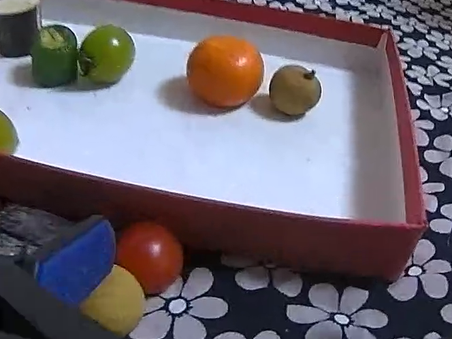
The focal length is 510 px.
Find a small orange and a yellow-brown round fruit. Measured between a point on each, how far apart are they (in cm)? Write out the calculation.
Small orange: at (222, 63), depth: about 27.2 cm
Yellow-brown round fruit: at (295, 85), depth: about 27.7 cm
Gap across the image: about 4.1 cm
Depth gap = 27.7 - 27.2 = 0.5 cm
Distance = sqrt(gap across the image^2 + depth gap^2) = sqrt(4.1^2 + 0.5^2) = 4.1 cm
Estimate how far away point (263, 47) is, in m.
0.347
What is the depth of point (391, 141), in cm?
25.6
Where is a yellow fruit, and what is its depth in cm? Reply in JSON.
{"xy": [117, 303], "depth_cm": 14.6}
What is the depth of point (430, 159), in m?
0.270
